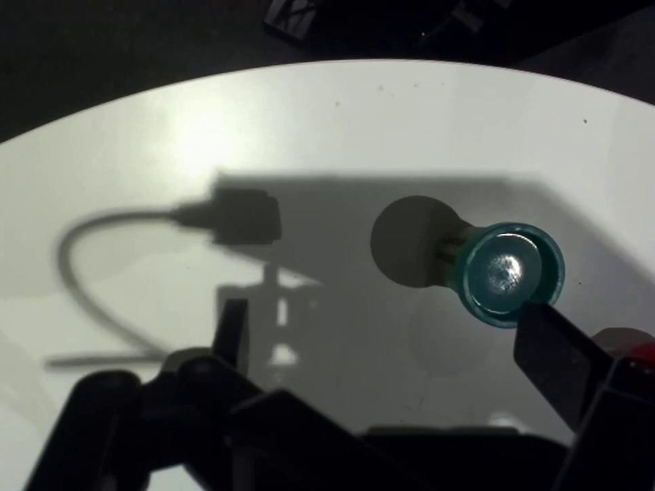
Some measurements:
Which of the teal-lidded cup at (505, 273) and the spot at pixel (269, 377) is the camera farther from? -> I'd go with the spot at pixel (269, 377).
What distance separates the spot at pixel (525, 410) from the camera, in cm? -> Around 32 centimetres.
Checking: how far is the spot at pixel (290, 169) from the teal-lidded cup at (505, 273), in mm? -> It comes to 123 millimetres.
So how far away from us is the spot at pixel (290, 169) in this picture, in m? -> Its depth is about 0.28 metres.
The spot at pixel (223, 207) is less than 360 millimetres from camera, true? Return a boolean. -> true
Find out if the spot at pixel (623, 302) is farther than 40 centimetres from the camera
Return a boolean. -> false
